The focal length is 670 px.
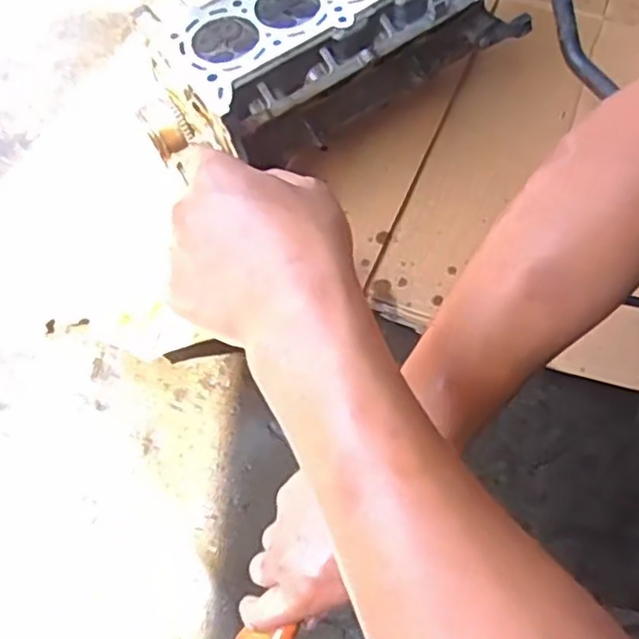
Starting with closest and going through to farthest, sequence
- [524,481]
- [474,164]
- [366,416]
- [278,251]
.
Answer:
1. [366,416]
2. [278,251]
3. [524,481]
4. [474,164]

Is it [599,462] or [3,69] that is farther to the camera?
[3,69]

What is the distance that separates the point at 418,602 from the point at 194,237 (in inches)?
7.19

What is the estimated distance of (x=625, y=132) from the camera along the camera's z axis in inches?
12.31

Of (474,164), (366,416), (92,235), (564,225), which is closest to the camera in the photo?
(366,416)

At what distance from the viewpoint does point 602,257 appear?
32.7 centimetres

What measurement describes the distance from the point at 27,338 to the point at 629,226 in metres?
0.634

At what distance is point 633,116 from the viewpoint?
313 millimetres

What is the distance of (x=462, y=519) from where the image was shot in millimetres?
239

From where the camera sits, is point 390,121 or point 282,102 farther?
point 390,121

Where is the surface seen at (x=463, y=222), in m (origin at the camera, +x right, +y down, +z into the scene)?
(0.175, -0.118, 0.804)

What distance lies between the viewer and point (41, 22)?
3.428 feet

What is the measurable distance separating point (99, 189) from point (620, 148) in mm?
635

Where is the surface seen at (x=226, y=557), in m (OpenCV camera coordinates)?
(-0.085, 0.216, 0.629)

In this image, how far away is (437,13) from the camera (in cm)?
73.1

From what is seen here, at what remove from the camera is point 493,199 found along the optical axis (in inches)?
32.44

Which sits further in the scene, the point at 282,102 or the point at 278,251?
the point at 282,102

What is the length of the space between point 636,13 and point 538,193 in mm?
832

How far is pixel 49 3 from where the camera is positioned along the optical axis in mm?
1068

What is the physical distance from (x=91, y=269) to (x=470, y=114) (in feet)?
1.744

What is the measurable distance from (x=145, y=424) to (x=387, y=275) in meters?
0.305

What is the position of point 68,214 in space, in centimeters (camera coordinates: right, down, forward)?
(-29.4, -12.3, 79.2)

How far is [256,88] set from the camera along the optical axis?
0.695m
